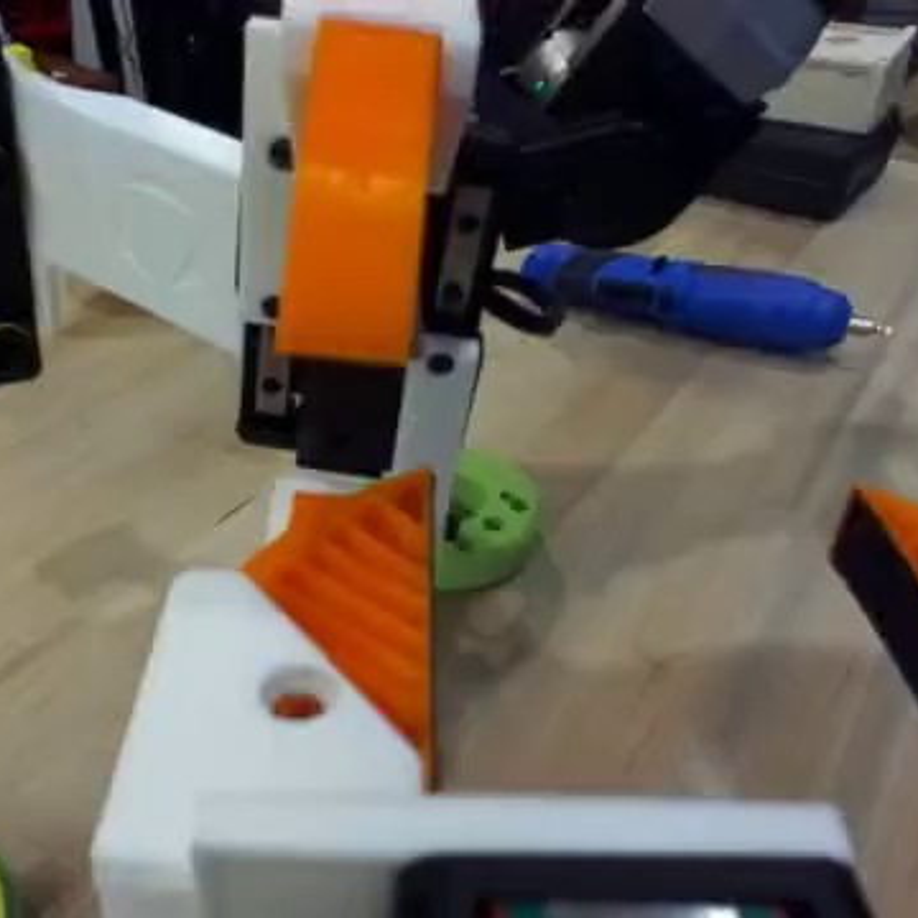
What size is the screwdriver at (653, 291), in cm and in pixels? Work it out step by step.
Actual size ≈ 23.3 cm
Endpoints: (521, 270), (891, 331)
Apparent size = sqrt((891 - 521)^2 + (331 - 270)^2) = 375 px
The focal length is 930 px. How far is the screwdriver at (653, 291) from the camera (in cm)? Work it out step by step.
Depth = focal length * actual size / apparent size = 930 * 23.3 / 375 = 57.8 cm
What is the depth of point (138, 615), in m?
0.40
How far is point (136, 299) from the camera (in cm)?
28.7
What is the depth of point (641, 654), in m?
0.38
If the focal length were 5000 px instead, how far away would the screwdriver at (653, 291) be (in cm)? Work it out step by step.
Depth = focal length * actual size / apparent size = 5000 * 23.3 / 375 = 310.7 cm
